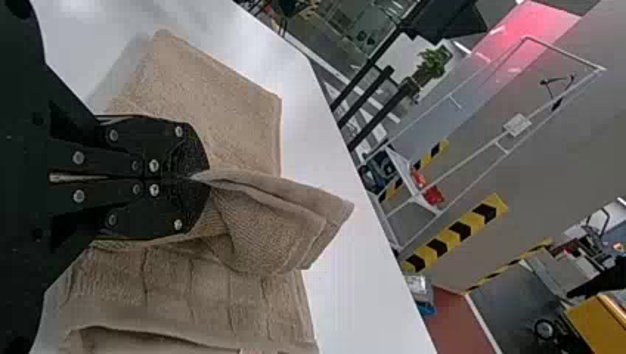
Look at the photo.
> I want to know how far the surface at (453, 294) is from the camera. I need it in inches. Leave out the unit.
104.8
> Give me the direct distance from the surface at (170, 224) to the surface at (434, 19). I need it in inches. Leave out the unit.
89.3
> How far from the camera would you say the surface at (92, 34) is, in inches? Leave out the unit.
13.3
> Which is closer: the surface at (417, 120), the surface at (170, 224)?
surface at (170, 224)
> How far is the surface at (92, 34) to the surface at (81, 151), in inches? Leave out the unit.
12.0
